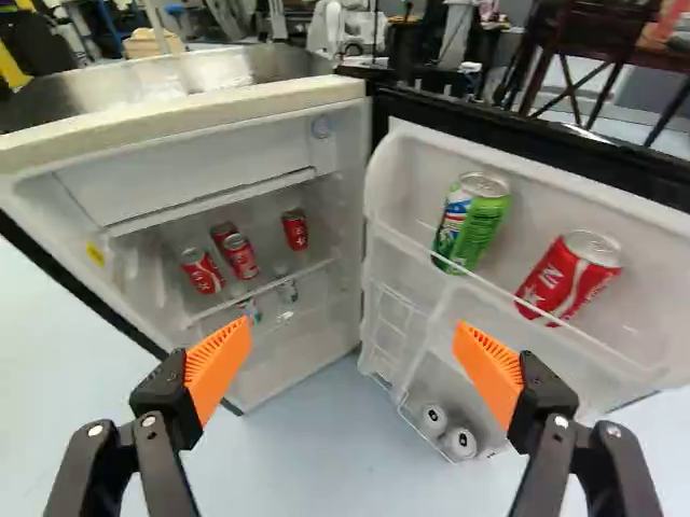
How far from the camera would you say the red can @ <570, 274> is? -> about 0.236m
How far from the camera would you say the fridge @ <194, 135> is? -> about 0.280m
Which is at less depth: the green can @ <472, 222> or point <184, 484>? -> point <184, 484>
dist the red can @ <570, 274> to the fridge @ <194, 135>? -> about 0.408m
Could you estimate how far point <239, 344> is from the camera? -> about 0.161m
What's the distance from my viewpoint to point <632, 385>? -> about 0.243m
